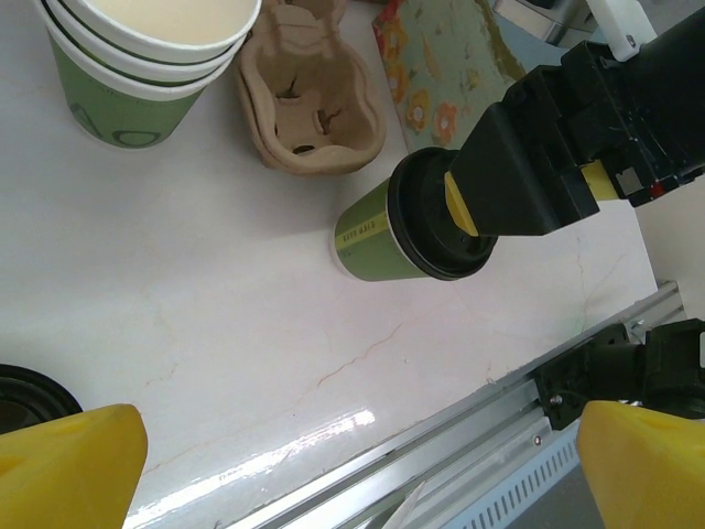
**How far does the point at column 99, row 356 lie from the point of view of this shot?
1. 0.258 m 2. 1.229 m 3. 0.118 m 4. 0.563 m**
1. 0.258 m

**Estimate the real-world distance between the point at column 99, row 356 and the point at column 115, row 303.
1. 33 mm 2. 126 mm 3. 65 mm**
1. 33 mm

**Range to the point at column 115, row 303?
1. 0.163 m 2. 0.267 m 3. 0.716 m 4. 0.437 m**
2. 0.267 m

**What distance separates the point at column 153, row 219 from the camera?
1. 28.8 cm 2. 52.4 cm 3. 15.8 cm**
1. 28.8 cm

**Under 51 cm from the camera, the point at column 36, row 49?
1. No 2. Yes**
2. Yes

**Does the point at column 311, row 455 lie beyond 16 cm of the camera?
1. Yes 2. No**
1. Yes

